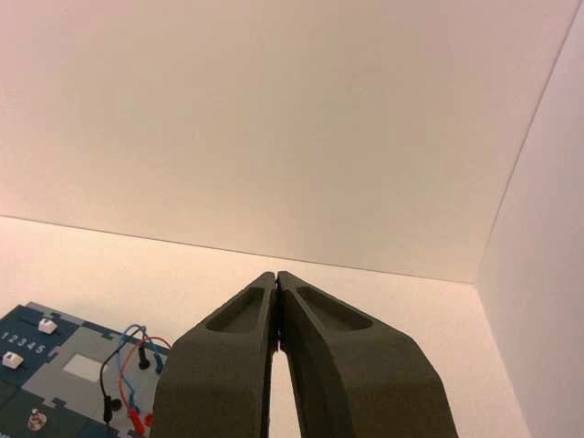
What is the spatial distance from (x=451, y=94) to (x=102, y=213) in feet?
2.11

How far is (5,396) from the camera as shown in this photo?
0.40 m

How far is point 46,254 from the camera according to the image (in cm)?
68.2

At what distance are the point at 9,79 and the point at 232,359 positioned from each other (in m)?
0.80

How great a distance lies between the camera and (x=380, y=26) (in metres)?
0.51

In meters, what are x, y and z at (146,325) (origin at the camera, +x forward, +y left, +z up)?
(0.553, 0.215, -0.158)

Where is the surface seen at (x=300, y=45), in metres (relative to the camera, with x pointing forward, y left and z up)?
(0.537, -0.011, 0.239)

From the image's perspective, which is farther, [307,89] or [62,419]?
[307,89]

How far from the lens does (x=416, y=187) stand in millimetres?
608

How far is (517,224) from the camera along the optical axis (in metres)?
0.55

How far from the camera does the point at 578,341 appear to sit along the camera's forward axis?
1.361 feet

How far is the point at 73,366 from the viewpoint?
1.442ft

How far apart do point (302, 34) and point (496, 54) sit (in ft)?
0.80

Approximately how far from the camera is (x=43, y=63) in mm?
613

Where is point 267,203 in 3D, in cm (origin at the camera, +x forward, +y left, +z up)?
(66.4, 4.3, 2.7)

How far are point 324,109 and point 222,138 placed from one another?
0.17 m

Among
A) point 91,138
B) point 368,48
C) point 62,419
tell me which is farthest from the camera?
point 91,138

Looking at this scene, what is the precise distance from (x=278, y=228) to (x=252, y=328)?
592mm

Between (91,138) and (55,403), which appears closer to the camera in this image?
(55,403)

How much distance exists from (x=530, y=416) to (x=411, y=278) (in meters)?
0.25

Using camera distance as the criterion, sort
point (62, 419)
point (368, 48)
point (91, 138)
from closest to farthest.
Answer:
point (62, 419) < point (368, 48) < point (91, 138)

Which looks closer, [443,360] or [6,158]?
[443,360]

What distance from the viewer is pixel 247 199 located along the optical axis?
0.67 meters
